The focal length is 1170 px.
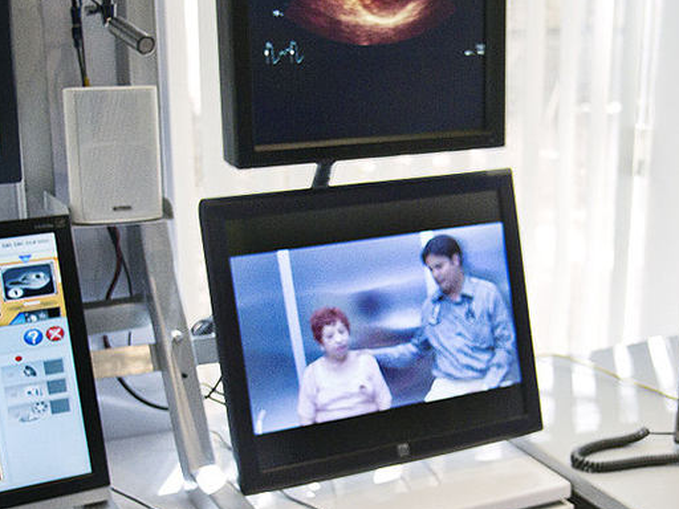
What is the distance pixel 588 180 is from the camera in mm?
3307

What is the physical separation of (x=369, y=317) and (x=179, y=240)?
1.28 metres

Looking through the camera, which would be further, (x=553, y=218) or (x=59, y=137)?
(x=553, y=218)

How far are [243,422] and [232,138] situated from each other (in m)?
0.37

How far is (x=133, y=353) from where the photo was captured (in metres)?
1.66

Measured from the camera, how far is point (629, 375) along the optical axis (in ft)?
6.70

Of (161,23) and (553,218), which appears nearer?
(161,23)

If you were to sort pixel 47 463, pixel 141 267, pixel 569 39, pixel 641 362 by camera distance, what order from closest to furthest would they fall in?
pixel 47 463, pixel 141 267, pixel 641 362, pixel 569 39

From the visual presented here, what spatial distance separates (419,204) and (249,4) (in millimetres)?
351

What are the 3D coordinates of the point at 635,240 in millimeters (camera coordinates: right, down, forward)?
(874, -42, 3402)

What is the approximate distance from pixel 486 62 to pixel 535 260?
1725 millimetres

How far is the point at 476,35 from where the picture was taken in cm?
167

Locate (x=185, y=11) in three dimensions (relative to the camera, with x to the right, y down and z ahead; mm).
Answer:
(-338, -539, 2666)

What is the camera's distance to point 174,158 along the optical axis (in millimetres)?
2733

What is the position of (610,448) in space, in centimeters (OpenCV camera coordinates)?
(40, 29, 170)

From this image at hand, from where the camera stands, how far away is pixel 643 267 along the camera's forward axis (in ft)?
11.2

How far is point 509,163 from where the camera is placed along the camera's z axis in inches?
126

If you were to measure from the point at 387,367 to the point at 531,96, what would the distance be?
5.63 feet

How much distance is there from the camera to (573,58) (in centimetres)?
318

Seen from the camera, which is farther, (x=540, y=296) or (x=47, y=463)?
(x=540, y=296)

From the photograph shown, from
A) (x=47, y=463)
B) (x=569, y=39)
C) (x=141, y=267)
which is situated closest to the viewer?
(x=47, y=463)

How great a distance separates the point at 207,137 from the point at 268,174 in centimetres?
20

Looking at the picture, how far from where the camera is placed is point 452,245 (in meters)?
1.64
